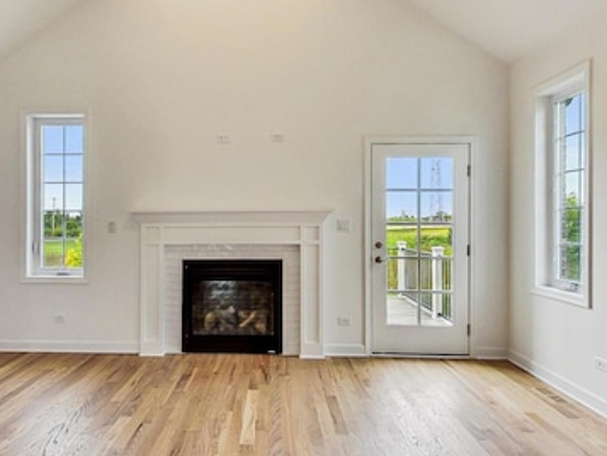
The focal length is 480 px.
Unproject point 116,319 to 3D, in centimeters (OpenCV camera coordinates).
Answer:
(-183, 88, 452)

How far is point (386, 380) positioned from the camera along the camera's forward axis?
402cm

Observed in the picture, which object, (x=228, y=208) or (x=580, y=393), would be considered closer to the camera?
(x=580, y=393)

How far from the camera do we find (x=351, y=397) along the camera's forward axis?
359 centimetres

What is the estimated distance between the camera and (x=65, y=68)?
14.6 ft

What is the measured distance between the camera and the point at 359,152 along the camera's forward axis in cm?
468

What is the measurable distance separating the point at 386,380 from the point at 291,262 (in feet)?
4.44

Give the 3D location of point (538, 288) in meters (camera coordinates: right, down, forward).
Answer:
(1.95, 0.50, 4.31)

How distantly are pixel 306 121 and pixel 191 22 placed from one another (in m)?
1.47

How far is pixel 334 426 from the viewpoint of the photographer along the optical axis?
3.06 meters

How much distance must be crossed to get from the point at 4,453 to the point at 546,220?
4.32 m

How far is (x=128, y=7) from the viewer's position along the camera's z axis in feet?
14.7

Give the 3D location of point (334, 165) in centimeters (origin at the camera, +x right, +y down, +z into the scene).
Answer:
(27, -60, 468)

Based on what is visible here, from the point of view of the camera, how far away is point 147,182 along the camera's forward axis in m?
4.53

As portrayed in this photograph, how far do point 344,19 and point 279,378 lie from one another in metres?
3.35

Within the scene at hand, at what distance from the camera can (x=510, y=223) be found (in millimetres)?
4727

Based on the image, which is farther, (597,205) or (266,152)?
(266,152)

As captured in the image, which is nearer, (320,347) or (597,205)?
(597,205)

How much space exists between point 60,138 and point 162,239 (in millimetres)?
1466

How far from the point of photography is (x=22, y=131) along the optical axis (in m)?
4.41

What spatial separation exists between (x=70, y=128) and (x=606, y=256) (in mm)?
4636
